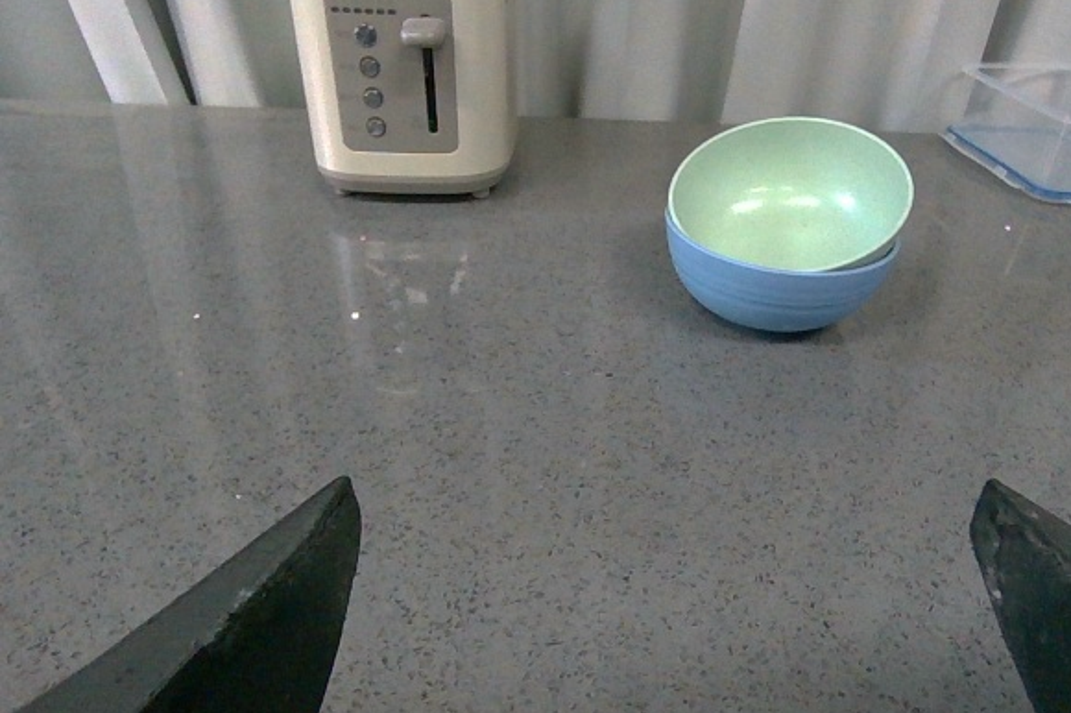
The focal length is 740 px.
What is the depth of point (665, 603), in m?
0.267
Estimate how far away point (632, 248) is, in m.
0.523
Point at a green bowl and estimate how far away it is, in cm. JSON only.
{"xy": [778, 193], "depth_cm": 46.0}
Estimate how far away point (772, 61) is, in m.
0.759
